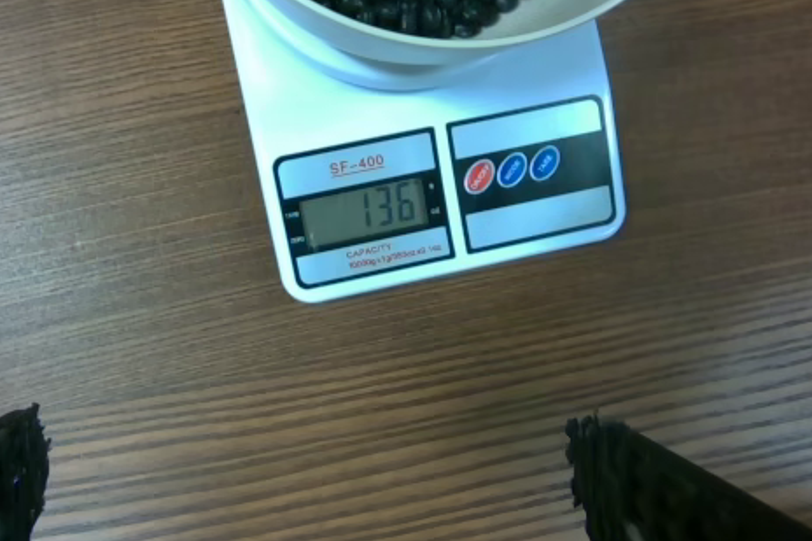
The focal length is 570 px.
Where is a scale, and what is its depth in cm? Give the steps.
Location: (440, 170)
Opposite edges: (249, 122), (601, 50)
Span in the image = √((601 − 249)² + (122 − 50)²) = 359 px
Actual span ≈ 15.0 cm
Distance from the camera = focal length × actual span ÷ span in the image = 570 × 15.0 ÷ 359 = 23.8 cm
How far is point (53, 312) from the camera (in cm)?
24.6
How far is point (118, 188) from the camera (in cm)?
24.8
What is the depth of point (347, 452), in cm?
25.4
